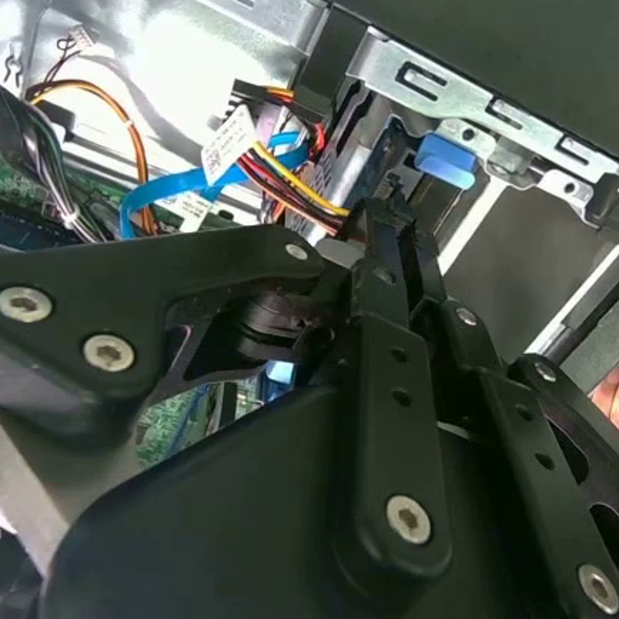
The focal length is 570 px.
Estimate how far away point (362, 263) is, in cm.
12.3
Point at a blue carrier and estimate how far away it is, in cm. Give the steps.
Pixel: (454, 157)
Edges: (418, 148), (474, 172)
Apparent span = √((474 − 418)² + (172 − 148)²) = 61 px
Physical span ≈ 1.7 cm
Distance = focal length × physical span ÷ apparent span = 570 × 1.7 ÷ 61 = 15.9 cm
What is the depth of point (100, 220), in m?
0.25
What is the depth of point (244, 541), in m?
0.06
